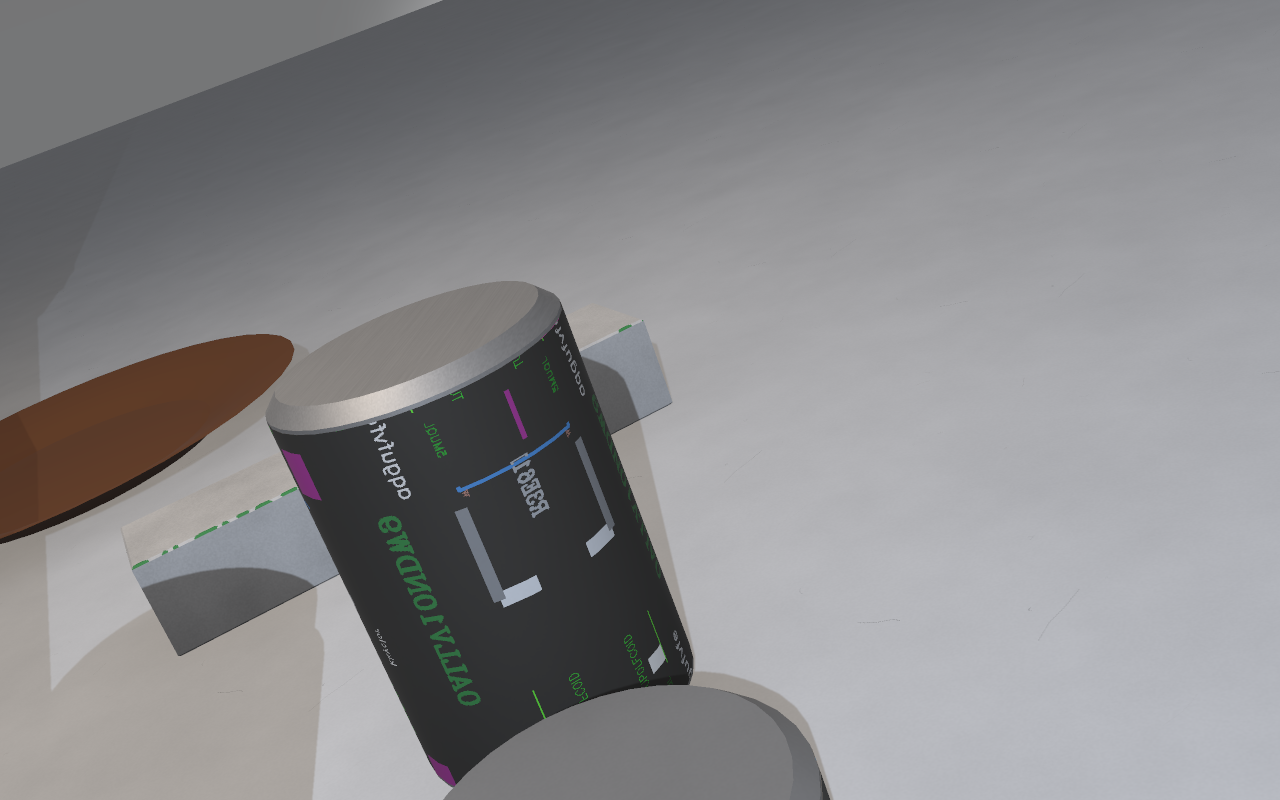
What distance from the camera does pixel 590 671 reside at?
31.1 centimetres

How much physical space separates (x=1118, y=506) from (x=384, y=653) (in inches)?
7.66

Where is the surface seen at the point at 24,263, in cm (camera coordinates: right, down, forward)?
(-78.1, -17.3, 169.3)

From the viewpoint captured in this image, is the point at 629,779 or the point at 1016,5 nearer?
the point at 629,779

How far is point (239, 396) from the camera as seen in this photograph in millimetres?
712

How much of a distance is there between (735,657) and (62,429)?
0.578 meters

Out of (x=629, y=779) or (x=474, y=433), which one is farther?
(x=474, y=433)

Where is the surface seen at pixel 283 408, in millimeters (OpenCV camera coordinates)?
(-80, 2, 299)

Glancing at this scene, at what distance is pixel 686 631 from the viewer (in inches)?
14.57

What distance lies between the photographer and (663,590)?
0.335 meters

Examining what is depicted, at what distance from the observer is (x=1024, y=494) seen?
0.377 meters

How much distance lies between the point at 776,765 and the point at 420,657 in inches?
3.85

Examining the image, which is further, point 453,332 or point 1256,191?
point 1256,191

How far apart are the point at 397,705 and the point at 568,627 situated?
102 mm

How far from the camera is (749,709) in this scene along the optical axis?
0.267 meters

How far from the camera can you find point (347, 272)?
97.1 cm

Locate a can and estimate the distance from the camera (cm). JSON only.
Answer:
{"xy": [479, 516], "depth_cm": 29.3}

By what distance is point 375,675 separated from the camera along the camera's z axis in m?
0.406
